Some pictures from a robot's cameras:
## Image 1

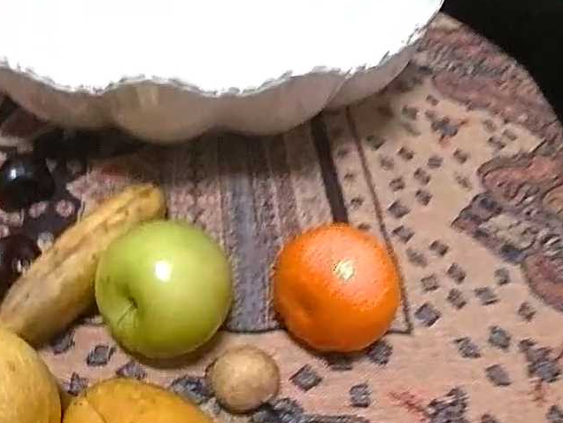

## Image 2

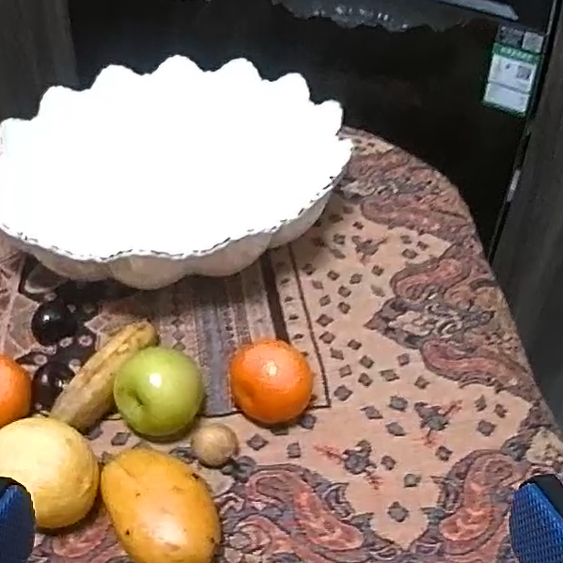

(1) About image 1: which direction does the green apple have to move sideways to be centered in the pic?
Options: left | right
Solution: right
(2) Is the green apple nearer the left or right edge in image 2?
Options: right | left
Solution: left
